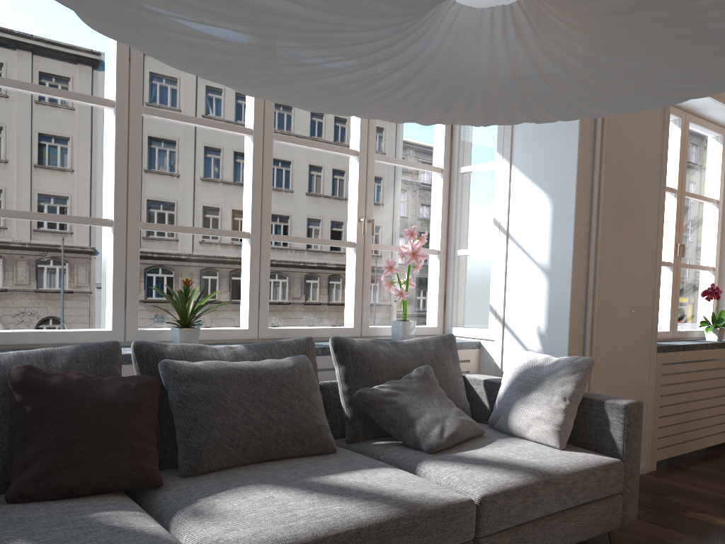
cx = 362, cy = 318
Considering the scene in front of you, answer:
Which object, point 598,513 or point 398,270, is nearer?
point 598,513

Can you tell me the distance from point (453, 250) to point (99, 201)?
176 feet

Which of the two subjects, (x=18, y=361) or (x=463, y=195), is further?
(x=463, y=195)

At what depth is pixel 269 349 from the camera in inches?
107

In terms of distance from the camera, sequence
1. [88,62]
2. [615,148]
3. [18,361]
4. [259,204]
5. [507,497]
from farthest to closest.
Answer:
[88,62] → [615,148] → [259,204] → [507,497] → [18,361]

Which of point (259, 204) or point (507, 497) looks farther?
point (259, 204)

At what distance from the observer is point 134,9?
85 cm

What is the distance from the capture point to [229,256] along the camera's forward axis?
51750 millimetres

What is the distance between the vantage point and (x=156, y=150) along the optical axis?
5054 centimetres

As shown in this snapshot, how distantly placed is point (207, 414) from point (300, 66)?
156 centimetres

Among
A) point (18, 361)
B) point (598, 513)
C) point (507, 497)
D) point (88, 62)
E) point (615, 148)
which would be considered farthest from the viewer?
point (88, 62)

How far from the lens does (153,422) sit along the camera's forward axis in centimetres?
217

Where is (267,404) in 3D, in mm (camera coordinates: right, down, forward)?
(-367, 330, 2415)

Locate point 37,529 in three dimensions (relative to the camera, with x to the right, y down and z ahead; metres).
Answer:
(-0.86, 0.56, 1.66)

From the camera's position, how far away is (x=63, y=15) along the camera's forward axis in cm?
2433

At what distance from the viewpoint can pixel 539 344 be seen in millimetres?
3566

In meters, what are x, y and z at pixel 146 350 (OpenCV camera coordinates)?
(-0.82, 0.12, 2.38)

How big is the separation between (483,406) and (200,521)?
6.35 feet

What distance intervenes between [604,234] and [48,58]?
187 feet

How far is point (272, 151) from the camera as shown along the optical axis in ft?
10.8

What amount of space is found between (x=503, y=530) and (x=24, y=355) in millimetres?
1788

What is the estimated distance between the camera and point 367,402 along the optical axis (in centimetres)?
275

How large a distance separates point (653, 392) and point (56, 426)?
3467mm
